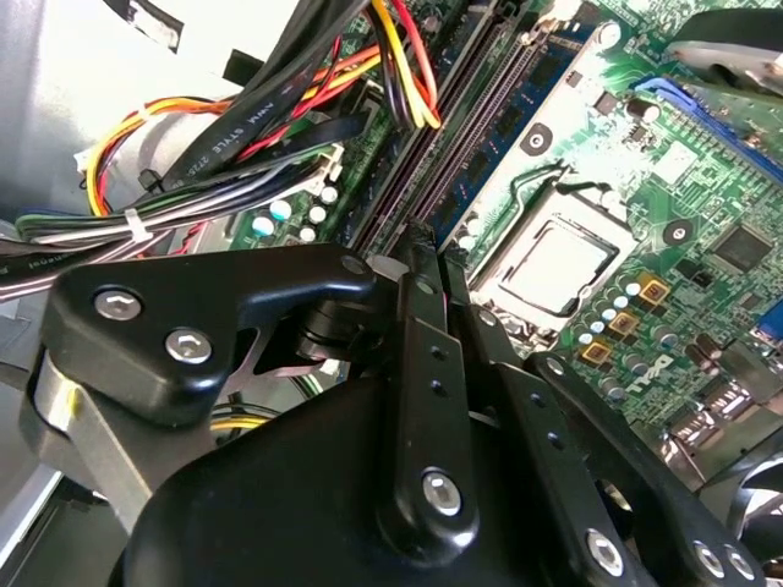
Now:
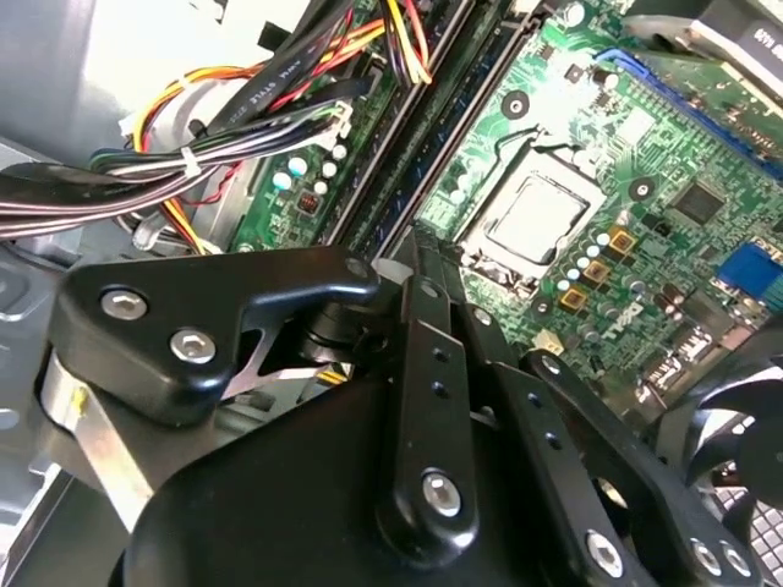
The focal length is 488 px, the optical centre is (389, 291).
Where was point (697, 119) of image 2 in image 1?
[749, 156]
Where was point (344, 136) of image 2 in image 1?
[334, 178]
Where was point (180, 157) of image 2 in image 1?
[124, 221]
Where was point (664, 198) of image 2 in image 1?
[703, 243]
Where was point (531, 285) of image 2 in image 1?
[549, 337]
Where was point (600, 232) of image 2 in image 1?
[629, 281]
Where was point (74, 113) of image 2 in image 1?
[21, 145]
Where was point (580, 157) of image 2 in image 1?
[609, 197]
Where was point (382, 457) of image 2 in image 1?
on the gripper
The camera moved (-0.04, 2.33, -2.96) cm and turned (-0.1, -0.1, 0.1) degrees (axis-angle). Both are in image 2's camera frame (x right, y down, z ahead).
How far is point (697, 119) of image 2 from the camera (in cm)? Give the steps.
Same point in image 1: (749, 156)
Lens distortion: small
Corrected for the turn = (749, 156) rotated by (0.1, 0.1, -0.1) degrees = (750, 154)
Disparity in x = 750 − 697 = 53 px
Pixels from centre = 750 − 389 = 361 px
Depth = (focal length × move right − pixels from centre × move ahead) ÷ disparity = (488 × (-0.04) − 361 × (-2.96)) ÷ 53 = (-19.52 − (-1068.56)) ÷ 53 = 1049.04 ÷ 53 = 19.8 cm
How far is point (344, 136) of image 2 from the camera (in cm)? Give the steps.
Same point in image 1: (334, 178)
Lens distortion: small
Corrected for the turn = (334, 178) rotated by (0.1, 0.1, -0.1) degrees = (335, 177)
Disparity in y = 177 − 136 = 41 px
Pixels from centre = 177 − 291 = -114 px
Depth = (focal length × move down − pixels from centre × move ahead) ÷ disparity = (488 × 2.33 − (-114) × (-2.96)) ÷ 41 = (1137.04 − 337.44) ÷ 41 = 799.6 ÷ 41 = 19.5 cm
